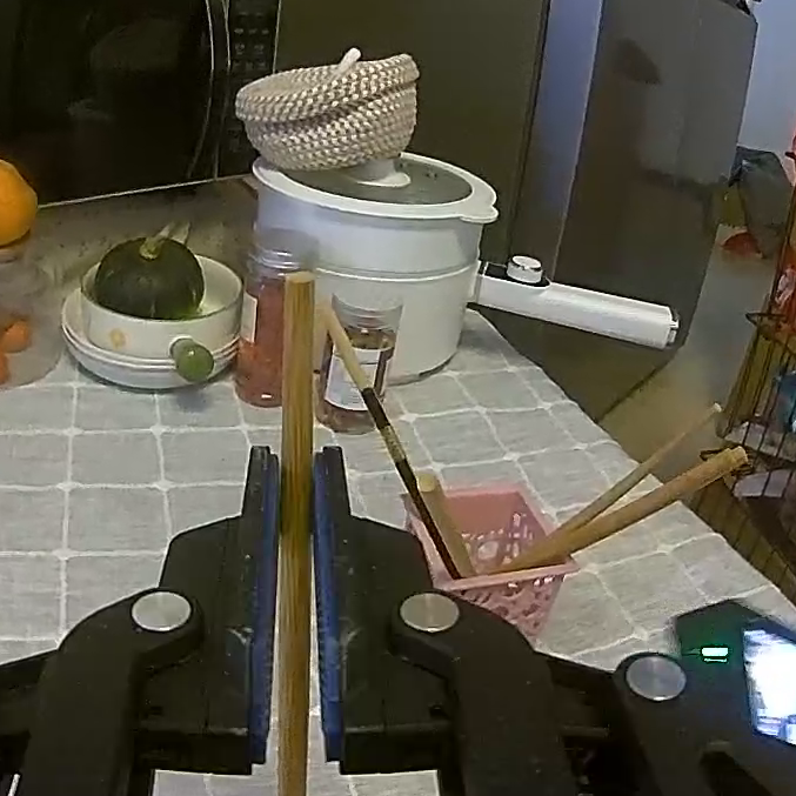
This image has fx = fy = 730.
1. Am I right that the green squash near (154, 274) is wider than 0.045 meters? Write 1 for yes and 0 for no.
1
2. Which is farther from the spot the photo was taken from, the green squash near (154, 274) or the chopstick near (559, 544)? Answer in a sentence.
The green squash is more distant.
